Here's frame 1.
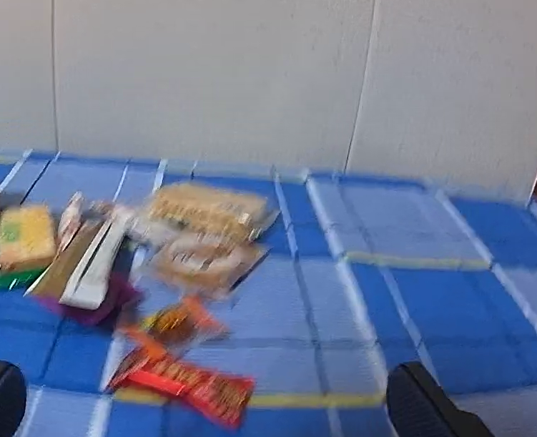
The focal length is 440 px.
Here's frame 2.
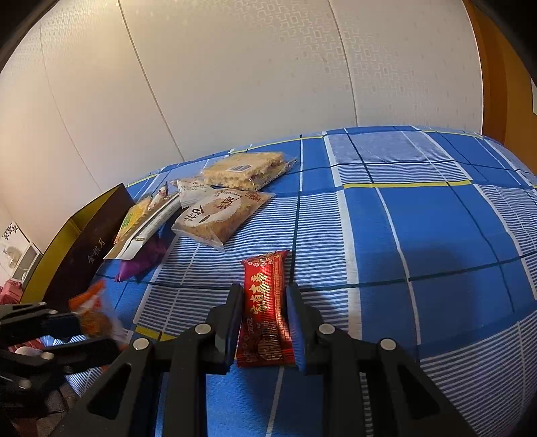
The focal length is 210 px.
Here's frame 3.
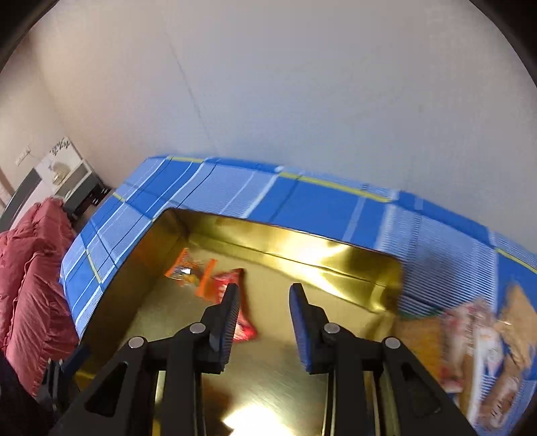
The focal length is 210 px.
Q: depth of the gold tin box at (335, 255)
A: roughly 6.7 inches
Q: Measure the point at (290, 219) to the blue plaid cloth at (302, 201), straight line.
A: roughly 1.2 inches
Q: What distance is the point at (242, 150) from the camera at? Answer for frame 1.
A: roughly 22.5 inches
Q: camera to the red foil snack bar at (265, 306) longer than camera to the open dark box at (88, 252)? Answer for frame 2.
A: no
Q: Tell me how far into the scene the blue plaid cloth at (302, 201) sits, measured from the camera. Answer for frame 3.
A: roughly 10.4 inches
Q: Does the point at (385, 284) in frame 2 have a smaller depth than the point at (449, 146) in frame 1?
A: yes
